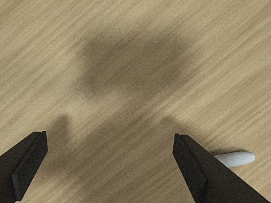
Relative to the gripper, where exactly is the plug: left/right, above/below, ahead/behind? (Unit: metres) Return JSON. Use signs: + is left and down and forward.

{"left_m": -0.092, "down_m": 0.034, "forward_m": 0.033}

